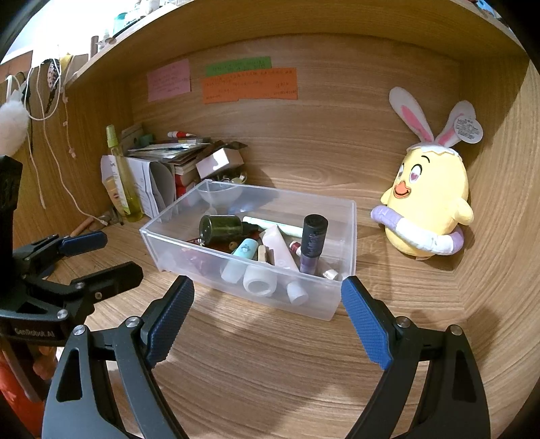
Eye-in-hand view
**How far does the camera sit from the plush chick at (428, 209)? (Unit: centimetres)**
Depth: 21.2 cm.

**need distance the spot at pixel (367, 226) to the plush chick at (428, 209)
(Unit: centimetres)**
Roughly 15.0 cm.

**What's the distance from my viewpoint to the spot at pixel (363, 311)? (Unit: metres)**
Roughly 0.081 m.

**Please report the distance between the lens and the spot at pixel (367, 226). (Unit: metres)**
Looks like 0.358 m.

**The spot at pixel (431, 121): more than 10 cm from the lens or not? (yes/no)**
yes

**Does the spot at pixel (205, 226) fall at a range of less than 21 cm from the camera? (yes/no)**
no

